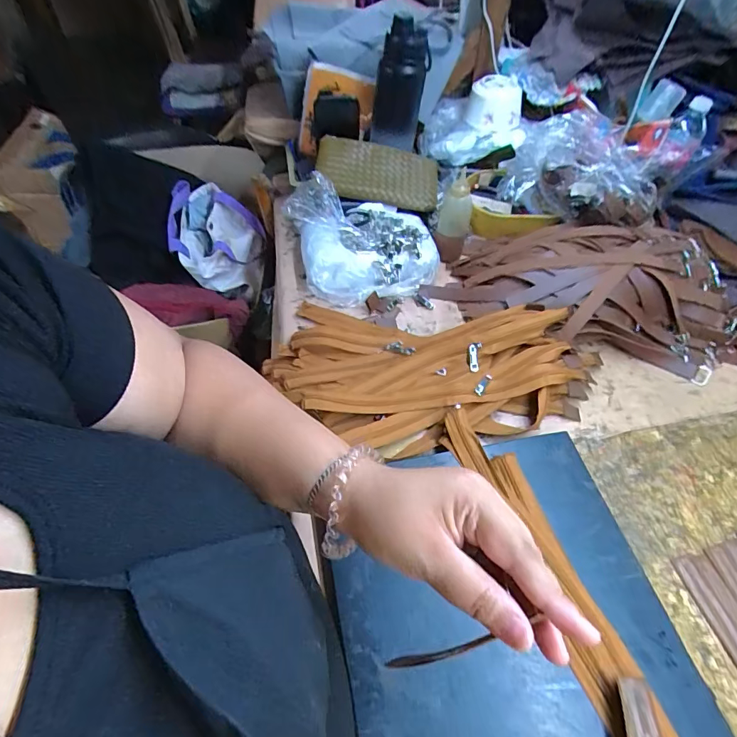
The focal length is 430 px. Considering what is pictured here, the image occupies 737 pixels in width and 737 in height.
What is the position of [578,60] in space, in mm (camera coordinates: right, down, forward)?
(364, -533, 752)

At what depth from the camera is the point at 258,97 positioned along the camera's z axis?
3.240ft

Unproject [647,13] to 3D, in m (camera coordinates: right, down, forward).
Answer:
(0.440, -0.561, 0.687)

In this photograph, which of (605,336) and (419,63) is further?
(419,63)

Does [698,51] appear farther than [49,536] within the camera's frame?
Yes

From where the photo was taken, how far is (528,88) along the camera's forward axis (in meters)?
0.79

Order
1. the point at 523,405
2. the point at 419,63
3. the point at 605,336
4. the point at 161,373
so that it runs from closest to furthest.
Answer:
1. the point at 161,373
2. the point at 523,405
3. the point at 605,336
4. the point at 419,63

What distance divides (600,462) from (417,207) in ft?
1.54

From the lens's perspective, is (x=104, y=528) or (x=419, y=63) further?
(x=419, y=63)

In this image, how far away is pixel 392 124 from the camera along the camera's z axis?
78.8 cm

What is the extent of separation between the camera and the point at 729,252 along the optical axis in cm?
71.9

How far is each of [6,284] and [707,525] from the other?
0.62 meters

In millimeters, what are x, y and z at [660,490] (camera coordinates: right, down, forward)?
(329, 137, 488)

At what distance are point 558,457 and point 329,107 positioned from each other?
64.0cm

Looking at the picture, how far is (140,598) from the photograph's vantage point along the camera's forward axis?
17.7 cm

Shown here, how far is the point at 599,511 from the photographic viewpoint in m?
0.45

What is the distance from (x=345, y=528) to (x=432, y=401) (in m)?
0.29

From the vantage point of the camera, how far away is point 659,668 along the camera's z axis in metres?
0.37

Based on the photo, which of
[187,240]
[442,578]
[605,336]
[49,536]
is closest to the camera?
[49,536]

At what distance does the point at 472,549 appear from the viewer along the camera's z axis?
0.806 ft

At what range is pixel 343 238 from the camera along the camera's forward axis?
0.66 m

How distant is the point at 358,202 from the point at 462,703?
65.4 cm

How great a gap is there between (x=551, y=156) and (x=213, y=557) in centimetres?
74.8
